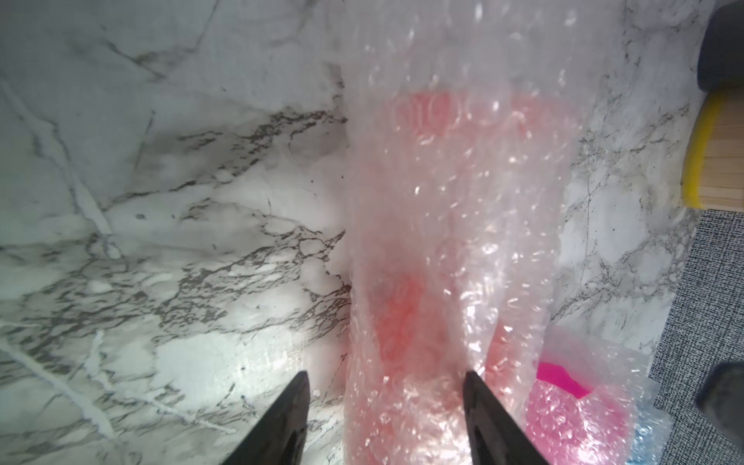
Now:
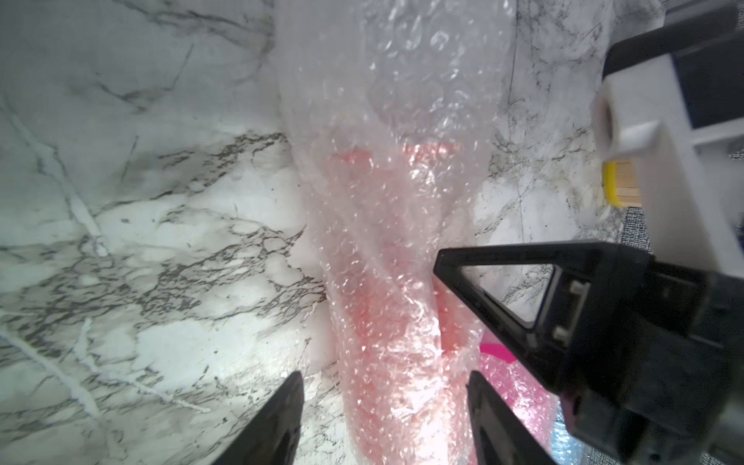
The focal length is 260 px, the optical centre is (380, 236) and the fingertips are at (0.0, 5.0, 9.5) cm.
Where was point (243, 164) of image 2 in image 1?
[279, 149]
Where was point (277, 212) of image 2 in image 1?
[317, 208]
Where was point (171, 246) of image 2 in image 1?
[193, 247]
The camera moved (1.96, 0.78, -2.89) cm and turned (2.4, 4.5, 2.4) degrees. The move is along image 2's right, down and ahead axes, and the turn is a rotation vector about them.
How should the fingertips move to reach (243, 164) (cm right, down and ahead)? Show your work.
In image 1: (279, 149)
Lens distortion: small
Without the rotation = (279, 149) rotated by (-2.4, -4.5, -2.4) degrees = (253, 163)
Parallax in x = 253 - 243 = 10 px
Pixels from centre = 253 - 380 = -127 px
Depth = (focal length · move right - pixels from centre · move ahead) / parallax = (260 · 1.96 - (-127) · (-2.89)) / 10 = (509.6 - 367.03) / 10 = 142.57 / 10 = 14.3 cm
Right of the camera ≈ -7.6 cm
Down from the camera ≈ -3.8 cm
From the fingertips = (right, down, depth) - fingertips = (-7.6, -3.8, 14.3) - (0.0, 5.0, 9.5) = (-7.6, -8.8, 4.8) cm
Is that point where the fingertips would close? no
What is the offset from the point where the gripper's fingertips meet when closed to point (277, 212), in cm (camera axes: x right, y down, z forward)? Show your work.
In image 1: (317, 208)
Lens distortion: small
Without the rotation = (317, 208) rotated by (-2.4, -4.5, -2.4) degrees = (294, 222)
Parallax in x = 294 - 277 = 17 px
Pixels from centre = 294 - 380 = -86 px
Depth = (focal length · move right - pixels from centre · move ahead) / parallax = (260 · 1.96 - (-86) · (-2.89)) / 17 = (509.6 - 248.54) / 17 = 261.06 / 17 = 15.4 cm
Right of the camera = (x - centre x) · depth / focal length = (277 - 380) · 15.4 / 260 = -6.1 cm
Down from the camera = (y - centre y) · depth / focal length = (212 - 236) · 15.4 / 260 = -1.4 cm
From the fingertips = (right, down, depth) - fingertips = (-6.1, -1.4, 15.4) - (0.0, 5.0, 9.5) = (-6.1, -6.4, 5.9) cm
Is that point where the fingertips would close? no
